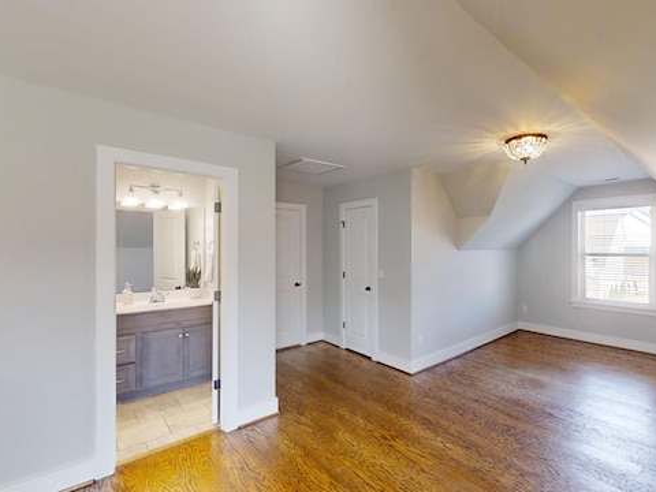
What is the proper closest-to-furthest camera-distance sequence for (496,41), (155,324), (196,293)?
(496,41)
(155,324)
(196,293)

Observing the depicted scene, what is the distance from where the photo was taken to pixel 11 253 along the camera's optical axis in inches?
82.3

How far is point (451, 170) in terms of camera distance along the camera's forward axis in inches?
150

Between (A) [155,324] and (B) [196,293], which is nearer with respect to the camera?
(A) [155,324]

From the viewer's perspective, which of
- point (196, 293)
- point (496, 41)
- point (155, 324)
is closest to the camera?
point (496, 41)

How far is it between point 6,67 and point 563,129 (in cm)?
352

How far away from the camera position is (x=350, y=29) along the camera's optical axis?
1.40 metres

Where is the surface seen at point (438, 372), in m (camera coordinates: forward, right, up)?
(3.77, 1.32, -1.49)

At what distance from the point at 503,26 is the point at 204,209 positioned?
377 cm

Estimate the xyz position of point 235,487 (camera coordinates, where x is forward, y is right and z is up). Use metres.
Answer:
(2.12, -0.55, -1.49)

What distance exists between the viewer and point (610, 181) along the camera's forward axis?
4.16 metres

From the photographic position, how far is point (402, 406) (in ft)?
9.85

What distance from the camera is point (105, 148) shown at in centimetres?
230

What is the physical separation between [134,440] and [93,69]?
8.39 ft

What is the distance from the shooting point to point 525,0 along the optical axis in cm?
93

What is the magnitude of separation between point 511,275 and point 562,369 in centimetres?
201

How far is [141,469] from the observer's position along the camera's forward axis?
2.34 metres

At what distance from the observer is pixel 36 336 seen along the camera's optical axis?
7.02 feet

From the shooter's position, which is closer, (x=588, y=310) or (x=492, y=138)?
(x=492, y=138)

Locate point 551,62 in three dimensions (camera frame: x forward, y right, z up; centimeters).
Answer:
(129, 95, 77)

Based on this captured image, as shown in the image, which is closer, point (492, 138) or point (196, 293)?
point (492, 138)

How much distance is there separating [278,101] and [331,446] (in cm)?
244

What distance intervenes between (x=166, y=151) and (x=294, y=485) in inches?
93.8
